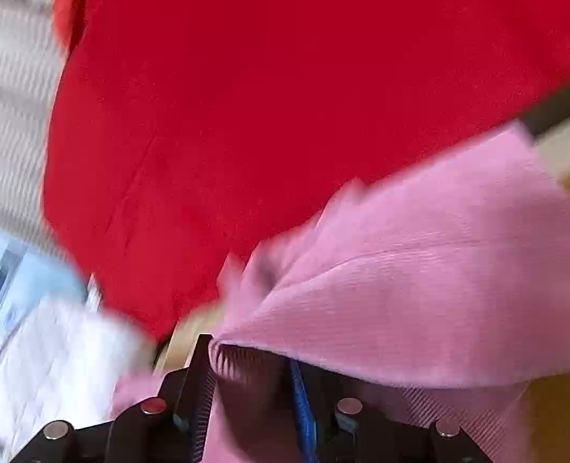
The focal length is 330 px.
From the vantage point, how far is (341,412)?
0.07 metres

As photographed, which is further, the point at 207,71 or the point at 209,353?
the point at 207,71

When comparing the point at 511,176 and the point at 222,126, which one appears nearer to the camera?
the point at 511,176

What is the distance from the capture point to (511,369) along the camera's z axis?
80mm

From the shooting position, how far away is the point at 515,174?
0.12 m

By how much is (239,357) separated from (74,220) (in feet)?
2.49

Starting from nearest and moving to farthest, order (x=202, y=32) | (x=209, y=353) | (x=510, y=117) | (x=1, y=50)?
(x=209, y=353) → (x=510, y=117) → (x=202, y=32) → (x=1, y=50)

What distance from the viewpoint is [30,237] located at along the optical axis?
1.10 metres

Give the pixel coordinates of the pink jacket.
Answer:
(427, 275)

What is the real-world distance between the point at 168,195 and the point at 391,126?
12.20 inches

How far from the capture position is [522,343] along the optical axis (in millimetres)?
81

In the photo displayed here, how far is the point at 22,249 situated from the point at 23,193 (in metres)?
0.29

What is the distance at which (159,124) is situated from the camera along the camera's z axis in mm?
386

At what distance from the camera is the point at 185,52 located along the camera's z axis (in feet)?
1.03

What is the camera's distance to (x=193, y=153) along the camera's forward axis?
1.225ft

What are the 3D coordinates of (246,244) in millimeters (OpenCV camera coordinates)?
(-45, 14, 378)

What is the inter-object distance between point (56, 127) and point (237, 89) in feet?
1.72

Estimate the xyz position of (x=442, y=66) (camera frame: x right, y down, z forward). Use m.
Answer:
(0.113, -0.116, 0.190)
